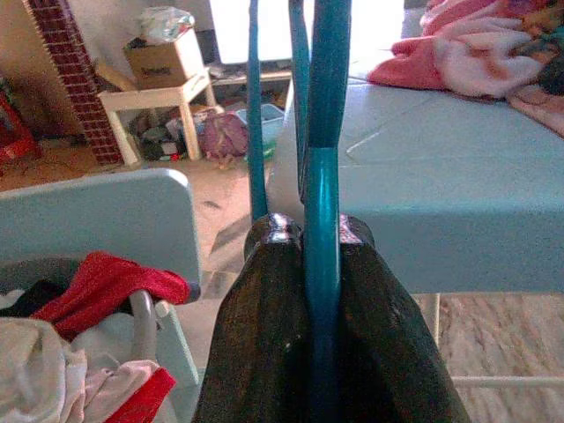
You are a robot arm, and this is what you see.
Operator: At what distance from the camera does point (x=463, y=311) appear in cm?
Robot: 99.3 cm
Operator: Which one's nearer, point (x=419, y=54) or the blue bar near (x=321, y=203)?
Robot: The blue bar near (x=321, y=203)
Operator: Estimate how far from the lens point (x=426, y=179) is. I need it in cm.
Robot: 14.0 cm
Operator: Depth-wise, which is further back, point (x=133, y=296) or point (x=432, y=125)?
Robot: Point (x=133, y=296)
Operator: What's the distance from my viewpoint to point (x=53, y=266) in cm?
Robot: 38.7 cm
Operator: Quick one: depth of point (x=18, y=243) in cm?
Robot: 40.1 cm
